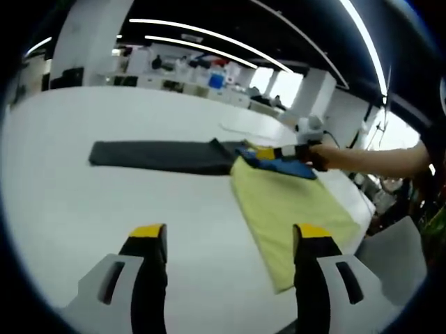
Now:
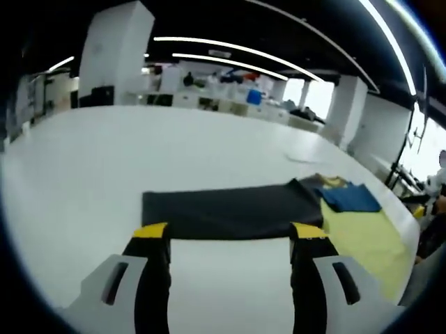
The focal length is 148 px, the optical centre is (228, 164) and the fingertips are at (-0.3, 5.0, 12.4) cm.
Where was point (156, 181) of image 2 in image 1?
[107, 136]
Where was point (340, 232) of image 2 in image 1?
[255, 183]
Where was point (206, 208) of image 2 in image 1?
[138, 150]
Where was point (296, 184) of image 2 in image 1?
[215, 142]
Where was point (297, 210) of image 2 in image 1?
[209, 158]
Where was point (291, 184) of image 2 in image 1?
[212, 142]
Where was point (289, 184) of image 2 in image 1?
[210, 142]
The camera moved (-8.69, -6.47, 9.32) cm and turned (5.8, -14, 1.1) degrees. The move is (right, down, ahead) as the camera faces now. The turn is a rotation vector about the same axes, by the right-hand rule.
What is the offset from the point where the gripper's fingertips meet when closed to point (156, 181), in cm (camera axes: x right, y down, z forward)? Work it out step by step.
In image 1: (107, 136)
Lens distortion: too large to triangulate
Depth by eye ~ 24.8 cm
Right of the camera ~ -13.2 cm
Down from the camera ~ 3.1 cm
From the fingertips = (right, down, depth) - fingertips = (-13.2, 3.1, 24.8) - (-0.3, 5.0, 12.4) = (-12.9, -1.9, 12.4) cm
Between the fingers? no
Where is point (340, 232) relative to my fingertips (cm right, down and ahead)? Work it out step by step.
In image 1: (255, 183)
Lens distortion: too large to triangulate
Depth by eye ~ 20.2 cm
Right of the camera ~ 21.6 cm
Down from the camera ~ 13.1 cm
From the fingertips = (right, down, depth) - fingertips = (21.6, 13.1, 20.2) - (-0.3, 5.0, 12.4) = (21.9, 8.1, 7.8) cm
Between the fingers? no
